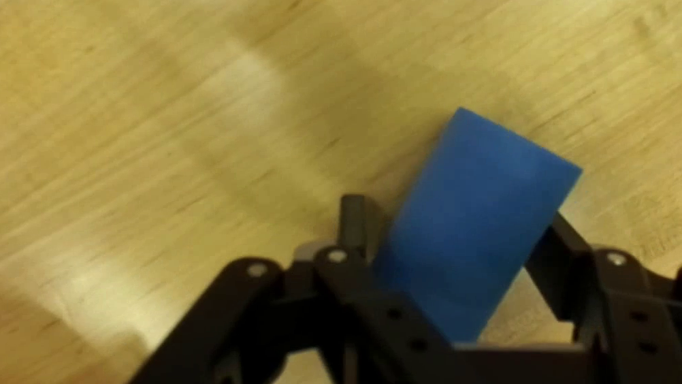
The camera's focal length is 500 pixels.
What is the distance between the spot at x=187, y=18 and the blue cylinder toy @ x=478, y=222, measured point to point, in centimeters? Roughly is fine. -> 10
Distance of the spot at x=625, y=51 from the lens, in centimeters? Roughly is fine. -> 15
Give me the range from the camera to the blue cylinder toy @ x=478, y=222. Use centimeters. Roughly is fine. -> 13
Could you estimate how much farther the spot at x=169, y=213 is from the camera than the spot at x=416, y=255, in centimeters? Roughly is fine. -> 2
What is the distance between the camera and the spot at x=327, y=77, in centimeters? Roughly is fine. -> 15
